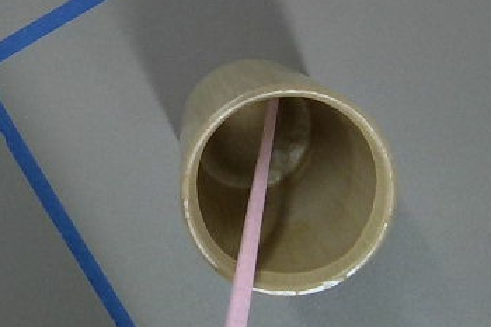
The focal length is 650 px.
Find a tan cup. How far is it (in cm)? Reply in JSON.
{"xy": [330, 183], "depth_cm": 30.5}
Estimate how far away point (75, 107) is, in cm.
36.9
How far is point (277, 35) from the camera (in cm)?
35.8
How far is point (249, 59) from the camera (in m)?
0.355
